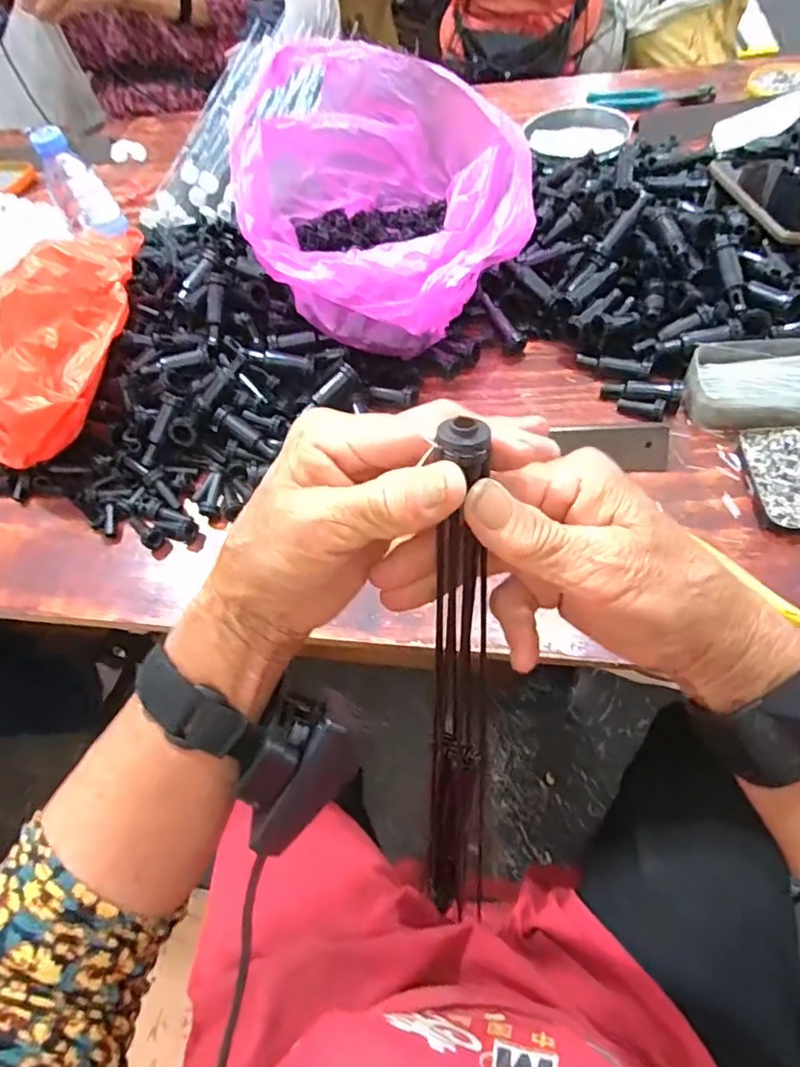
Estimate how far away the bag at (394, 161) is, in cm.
52.8
